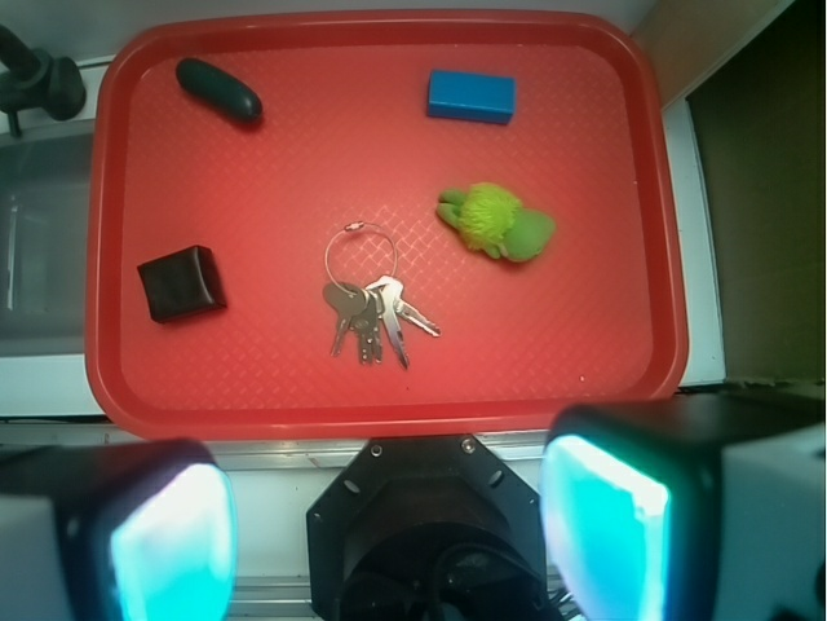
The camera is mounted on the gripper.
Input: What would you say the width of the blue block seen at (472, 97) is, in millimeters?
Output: A gripper closing on the blue block seen at (472, 97) needs an opening of about 34 mm.
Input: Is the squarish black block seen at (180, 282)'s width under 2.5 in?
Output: Yes.
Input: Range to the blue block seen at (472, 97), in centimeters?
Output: The camera is separated from the blue block seen at (472, 97) by 29.4 cm.
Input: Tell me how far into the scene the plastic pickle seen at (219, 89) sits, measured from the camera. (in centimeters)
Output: The camera is separated from the plastic pickle seen at (219, 89) by 28.5 cm.
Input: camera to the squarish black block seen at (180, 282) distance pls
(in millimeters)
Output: The depth of the squarish black block seen at (180, 282) is 273 mm.
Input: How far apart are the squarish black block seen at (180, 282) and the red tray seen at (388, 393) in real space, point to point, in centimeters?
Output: A straight line from the squarish black block seen at (180, 282) to the red tray seen at (388, 393) would be 15.5 cm long.
